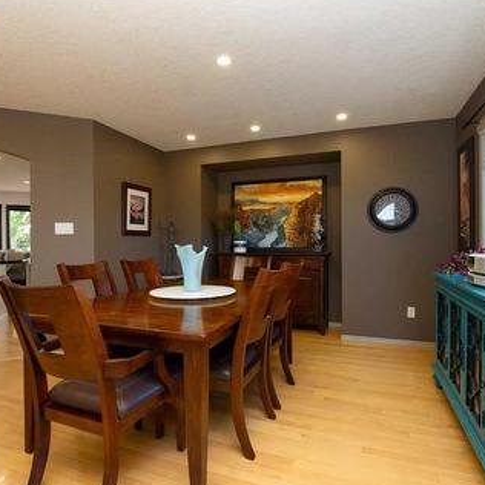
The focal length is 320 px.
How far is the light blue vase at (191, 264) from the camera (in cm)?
206.6
